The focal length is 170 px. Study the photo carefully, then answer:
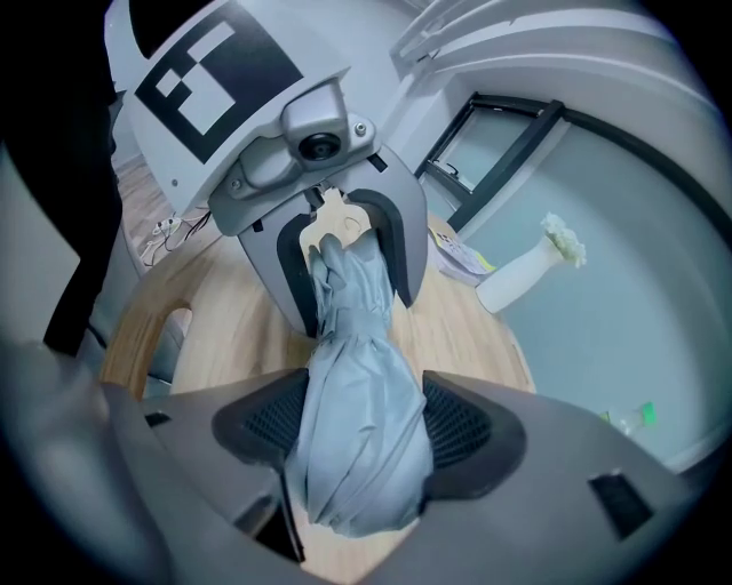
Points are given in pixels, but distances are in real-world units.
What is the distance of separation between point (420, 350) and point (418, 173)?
1875mm

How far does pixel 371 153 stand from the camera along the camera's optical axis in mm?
82

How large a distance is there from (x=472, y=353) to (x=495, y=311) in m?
0.231

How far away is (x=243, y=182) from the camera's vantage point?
0.070 m

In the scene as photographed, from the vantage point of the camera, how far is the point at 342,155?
75 mm

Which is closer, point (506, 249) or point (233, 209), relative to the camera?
point (233, 209)

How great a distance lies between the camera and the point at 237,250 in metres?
0.176

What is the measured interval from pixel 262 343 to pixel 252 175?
13.6 cm

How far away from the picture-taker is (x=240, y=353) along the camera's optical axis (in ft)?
0.413

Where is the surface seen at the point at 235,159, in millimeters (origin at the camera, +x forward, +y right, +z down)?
(62, -67, -64)

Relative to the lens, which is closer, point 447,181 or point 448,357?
point 448,357

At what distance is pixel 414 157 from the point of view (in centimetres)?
144.0

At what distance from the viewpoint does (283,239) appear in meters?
0.101

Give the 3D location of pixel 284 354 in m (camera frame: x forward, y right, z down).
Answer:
(0.146, -0.078, 0.063)

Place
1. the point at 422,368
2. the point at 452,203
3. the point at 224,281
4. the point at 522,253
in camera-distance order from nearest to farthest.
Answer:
the point at 224,281, the point at 422,368, the point at 522,253, the point at 452,203

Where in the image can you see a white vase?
(538,269)

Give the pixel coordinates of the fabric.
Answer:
[355,423]

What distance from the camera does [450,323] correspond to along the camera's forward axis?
1.002 feet

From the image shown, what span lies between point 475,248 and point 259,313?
1.207m
